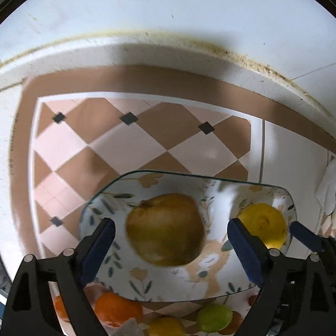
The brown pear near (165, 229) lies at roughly 10 centimetres from the camera.
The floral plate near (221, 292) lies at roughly 16 centimetres from the camera.
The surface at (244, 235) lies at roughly 9 centimetres from the camera.
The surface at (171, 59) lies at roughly 14 centimetres from the camera.
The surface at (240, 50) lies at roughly 12 centimetres from the camera.
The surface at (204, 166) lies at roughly 17 centimetres from the camera.
